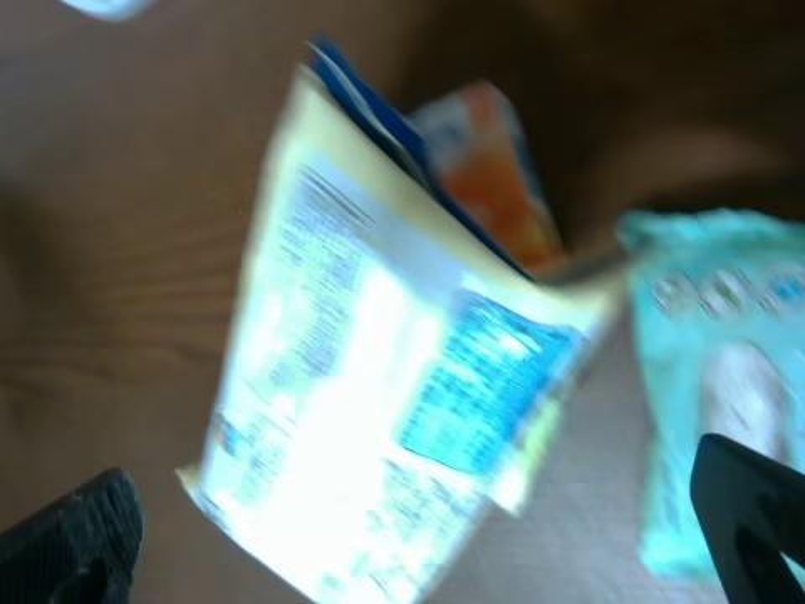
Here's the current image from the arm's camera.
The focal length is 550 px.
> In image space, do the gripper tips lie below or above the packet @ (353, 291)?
Below.
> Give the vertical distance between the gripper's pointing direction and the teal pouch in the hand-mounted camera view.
0.8 centimeters up.
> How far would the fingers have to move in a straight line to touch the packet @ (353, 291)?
About 8.3 centimeters.
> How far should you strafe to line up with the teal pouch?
10.8 centimeters to the right.
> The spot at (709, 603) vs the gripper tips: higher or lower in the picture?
Lower.
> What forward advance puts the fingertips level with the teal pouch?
About 7.9 centimeters.
